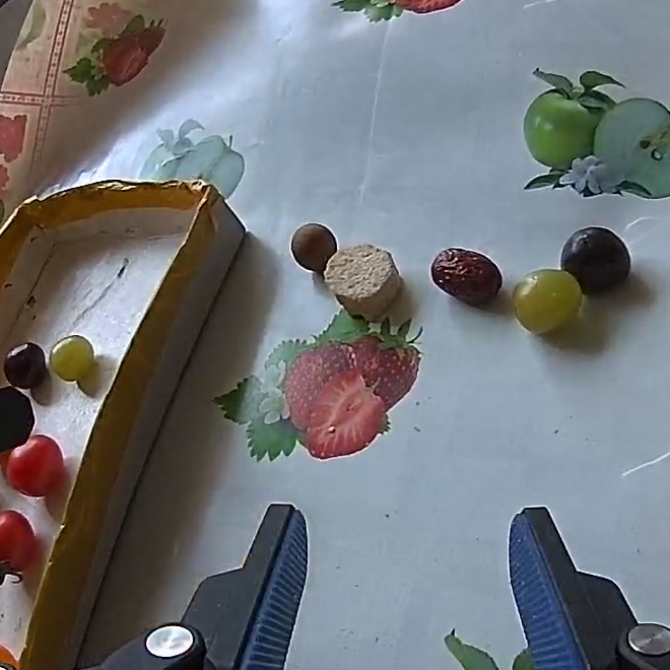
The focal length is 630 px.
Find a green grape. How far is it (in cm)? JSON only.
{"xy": [545, 297], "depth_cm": 22.9}
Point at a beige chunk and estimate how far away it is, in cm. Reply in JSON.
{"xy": [364, 279], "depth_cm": 26.8}
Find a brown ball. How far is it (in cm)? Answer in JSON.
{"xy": [314, 243], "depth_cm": 28.6}
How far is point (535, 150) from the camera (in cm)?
28.1
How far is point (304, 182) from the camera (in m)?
0.327
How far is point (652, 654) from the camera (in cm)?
7.3
